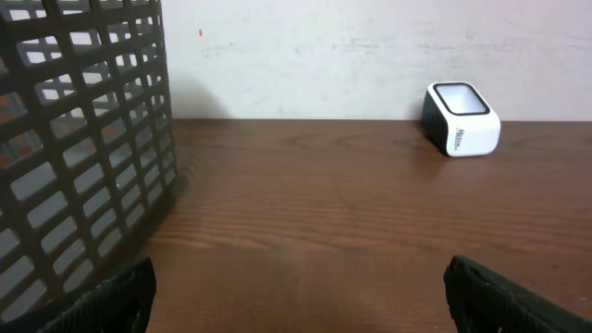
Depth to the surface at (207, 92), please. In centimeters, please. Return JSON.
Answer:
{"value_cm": 58.9}
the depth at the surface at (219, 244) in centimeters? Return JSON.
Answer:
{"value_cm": 33.1}
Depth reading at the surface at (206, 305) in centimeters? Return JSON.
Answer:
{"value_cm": 26.9}
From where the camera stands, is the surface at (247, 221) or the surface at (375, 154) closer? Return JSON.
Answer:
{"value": "surface at (247, 221)"}
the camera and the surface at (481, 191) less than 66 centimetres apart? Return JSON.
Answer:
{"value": true}
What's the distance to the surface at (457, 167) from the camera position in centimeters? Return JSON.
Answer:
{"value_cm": 45.6}
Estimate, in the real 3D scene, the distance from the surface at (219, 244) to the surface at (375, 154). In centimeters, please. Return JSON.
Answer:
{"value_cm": 28.6}
